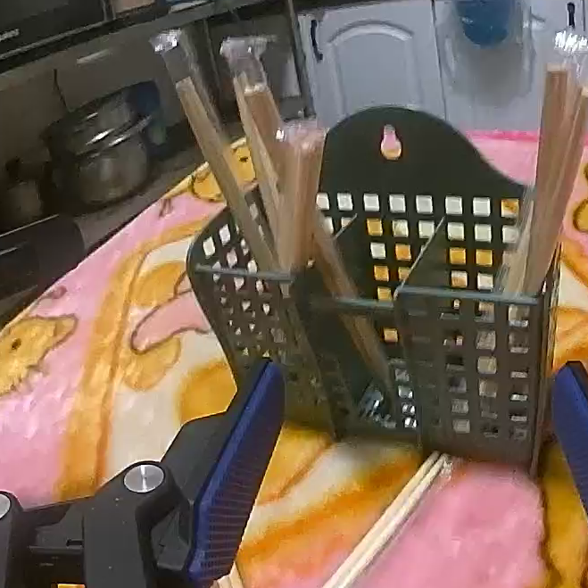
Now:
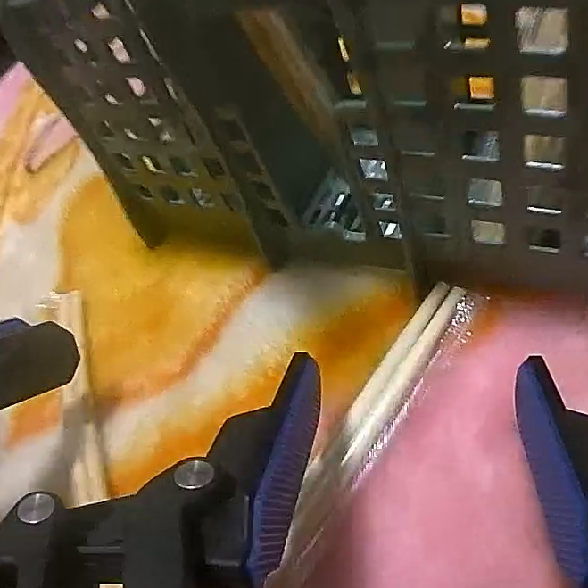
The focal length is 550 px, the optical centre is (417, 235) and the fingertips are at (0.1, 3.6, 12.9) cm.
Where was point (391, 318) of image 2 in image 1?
[406, 470]
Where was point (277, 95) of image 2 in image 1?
[354, 347]
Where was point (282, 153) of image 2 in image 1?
[351, 377]
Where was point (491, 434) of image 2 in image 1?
[459, 527]
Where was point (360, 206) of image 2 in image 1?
[389, 408]
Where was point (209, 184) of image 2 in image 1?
[307, 390]
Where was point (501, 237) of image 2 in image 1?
[468, 428]
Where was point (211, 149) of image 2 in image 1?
[317, 374]
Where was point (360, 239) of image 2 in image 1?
[392, 427]
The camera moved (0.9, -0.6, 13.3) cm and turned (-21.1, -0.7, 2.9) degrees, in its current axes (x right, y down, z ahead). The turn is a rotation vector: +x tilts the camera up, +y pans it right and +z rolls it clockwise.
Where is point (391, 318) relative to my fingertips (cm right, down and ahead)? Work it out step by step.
In image 1: (406, 470)
Lens distortion: too large to triangulate
Estimated depth ≈ 15.4 cm
Right of the camera = (x − centre x) × depth / focal length = (391 − 417) × 15.4 / 550 = -0.7 cm
Down from the camera = (y − centre y) × depth / focal length = (318 − 235) × 15.4 / 550 = 2.3 cm
Offset = (right, down, depth) − fingertips = (-0.7, 2.3, 15.4) − (0.1, 3.6, 12.9) = (-0.8, -1.3, 2.5) cm
Would the fingertips close on that exact spot? no
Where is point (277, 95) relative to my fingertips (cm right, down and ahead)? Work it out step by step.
In image 1: (354, 347)
Lens distortion: small
Without the rotation = (354, 347) rotated by (21.1, 0.7, -2.9) degrees = (362, 145)
Parallax in x = 362 − 277 = 85 px
Pixels from centre = 362 − 417 = -55 px
Depth = (focal length × move right − pixels from centre × move ahead) / parallax = (550 × 0.9 − (-55) × 13.3) / 85 = (495 − (-731.5)) / 85 = 1226.5 / 85 = 14.4 cm
Right of the camera ≈ -3.9 cm
Down from the camera ≈ -3.9 cm
Offset = (right, down, depth) − fingertips = (-3.9, -3.9, 14.4) − (0.1, 3.6, 12.9) = (-4.0, -7.5, 1.5) cm
Would the fingertips close on that exact spot? no
